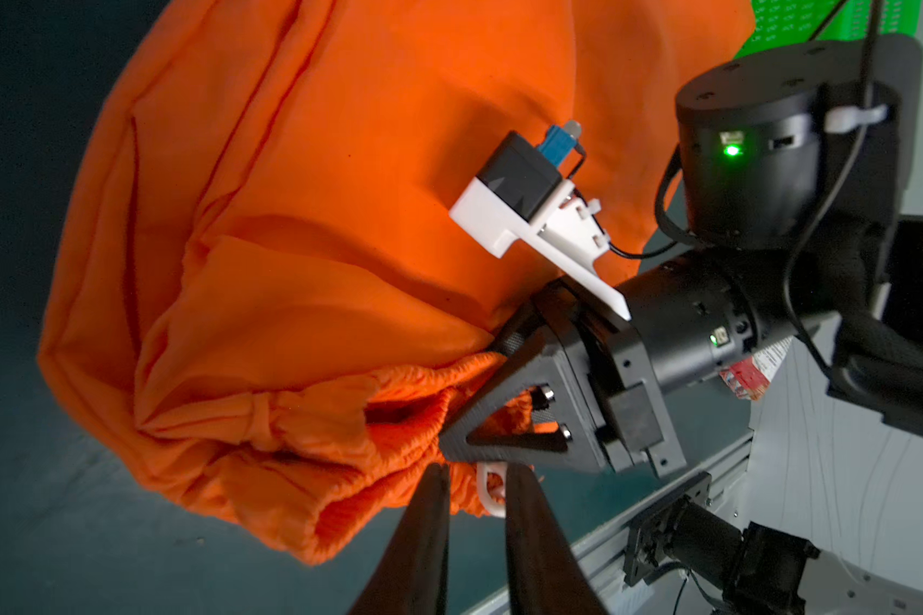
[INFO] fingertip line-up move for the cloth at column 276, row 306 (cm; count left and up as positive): [7, 3]
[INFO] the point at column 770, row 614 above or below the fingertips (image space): below
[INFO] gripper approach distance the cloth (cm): 4
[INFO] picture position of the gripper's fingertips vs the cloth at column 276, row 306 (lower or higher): lower
